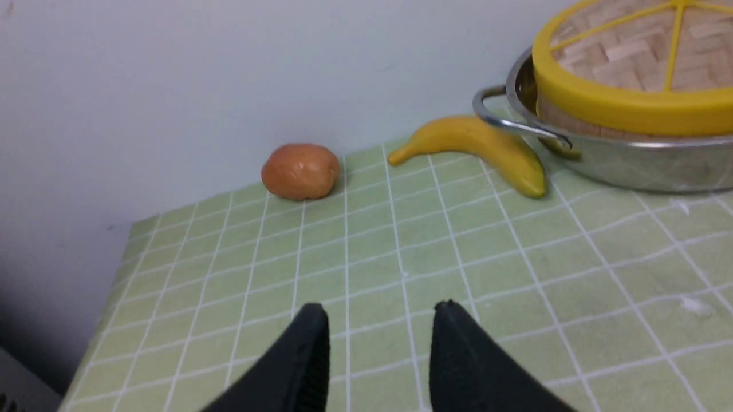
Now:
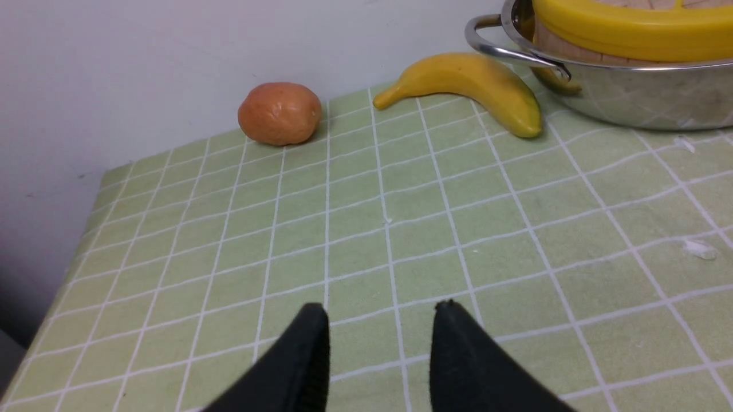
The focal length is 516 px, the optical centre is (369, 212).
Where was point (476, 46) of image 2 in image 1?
[483, 117]
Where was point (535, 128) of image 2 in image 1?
[540, 189]
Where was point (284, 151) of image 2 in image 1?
[304, 205]
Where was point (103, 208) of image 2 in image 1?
[132, 258]
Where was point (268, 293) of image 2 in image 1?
hidden
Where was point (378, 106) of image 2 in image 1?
[392, 163]
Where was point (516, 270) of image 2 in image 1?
[526, 325]
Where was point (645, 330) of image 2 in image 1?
[646, 384]
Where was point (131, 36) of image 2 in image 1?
[164, 100]
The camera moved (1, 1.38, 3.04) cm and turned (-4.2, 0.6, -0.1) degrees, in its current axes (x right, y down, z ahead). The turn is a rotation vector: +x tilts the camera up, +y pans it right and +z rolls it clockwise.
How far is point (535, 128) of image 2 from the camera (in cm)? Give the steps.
Match in image 1: (540, 189)
Lens distortion: small
With the camera's turn undone = (540, 189) rotated by (4.2, -0.6, 0.1) degrees = (535, 151)
Disparity in y = 151 - 128 = 23 px
Pixels from centre = 151 - 212 = -61 px
Depth = (focal length * move down - pixels from centre * move ahead) / disparity = (516 * 1.38 - (-61) * 3.04) / 23 = (712.08 - (-185.44)) / 23 = 897.52 / 23 = 39.0 cm
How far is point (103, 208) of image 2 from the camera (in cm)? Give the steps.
Match in image 1: (132, 258)
Lens distortion: small
With the camera's turn undone = (132, 258) rotated by (4.2, -0.6, 0.1) degrees = (126, 220)
Disparity in x = 126 - 103 = 23 px
Pixels from centre = 126 - 369 = -243 px
Depth = (focal length * move right - pixels from centre * move ahead) / disparity = (516 * 1 - (-243) * 3.04) / 23 = (516 - (-738.72)) / 23 = 1254.72 / 23 = 54.6 cm
